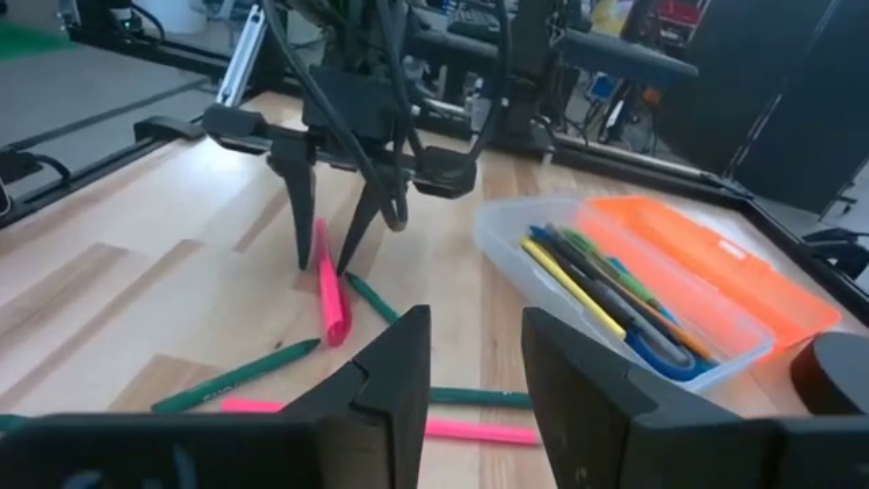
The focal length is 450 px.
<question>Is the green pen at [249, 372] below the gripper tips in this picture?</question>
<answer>yes</answer>
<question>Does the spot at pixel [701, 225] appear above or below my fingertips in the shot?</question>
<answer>above</answer>
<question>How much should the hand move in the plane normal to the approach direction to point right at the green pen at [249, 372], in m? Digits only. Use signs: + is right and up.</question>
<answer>[-0.11, -0.09]</answer>
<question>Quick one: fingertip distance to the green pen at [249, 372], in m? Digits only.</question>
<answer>0.17</answer>
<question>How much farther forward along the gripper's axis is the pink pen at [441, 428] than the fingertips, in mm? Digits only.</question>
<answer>87</answer>
